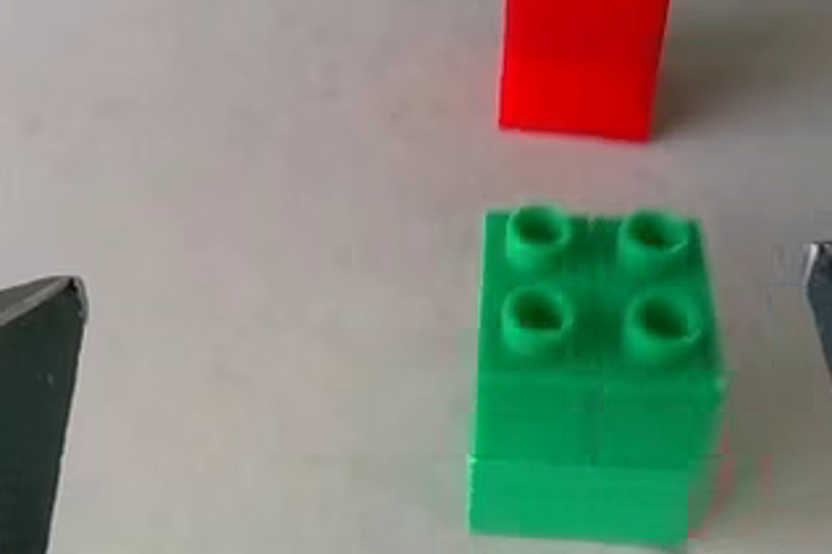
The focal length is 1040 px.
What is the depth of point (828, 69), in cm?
23.2
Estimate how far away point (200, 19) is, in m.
0.265
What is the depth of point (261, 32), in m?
0.258
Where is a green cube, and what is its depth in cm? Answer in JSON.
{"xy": [599, 379], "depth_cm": 13.5}
